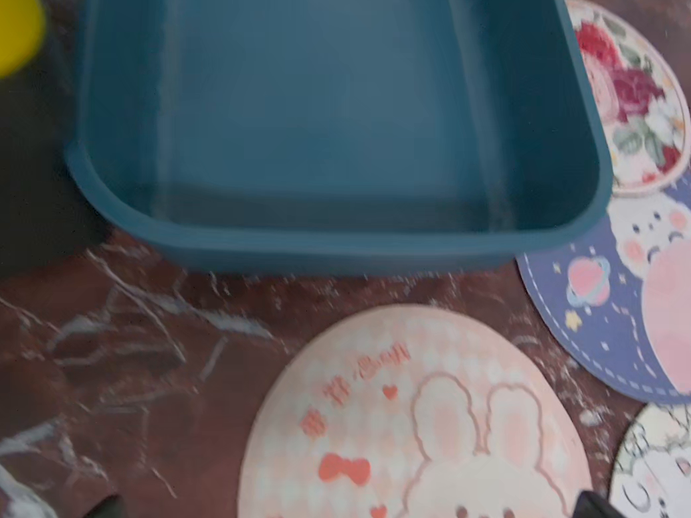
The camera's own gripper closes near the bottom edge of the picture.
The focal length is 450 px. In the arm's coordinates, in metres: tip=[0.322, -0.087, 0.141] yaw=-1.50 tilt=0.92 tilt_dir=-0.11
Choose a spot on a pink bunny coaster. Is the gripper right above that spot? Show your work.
Pink bunny coaster: pixel (410, 483)
Going straight down, the gripper lands at: (284, 492)
Offset right in the picture ≈ 0.060 m
Offset up in the picture ≈ 0.004 m
Picture right, in the arm's axes = (cos(yaw), sin(yaw)) = (cos(-1.50), sin(-1.50)) = (0.071, -0.997)
Picture up, in the arm's axes = (-sin(yaw), cos(yaw)) = (0.997, 0.071)
Move = offset right · picture right + offset up · picture up = 0.060 · (0.071, -0.997) + 0.004 · (0.997, 0.071) = (0.008, -0.060) m
New position = tip + move = (0.322, -0.087) + (0.008, -0.060) = (0.330, -0.147) m
Length of the move = √(0.008² + (-0.060)²) = 0.061 m
Lined up (within 0.02 m)? 0.061 ≥ 0.02, so no
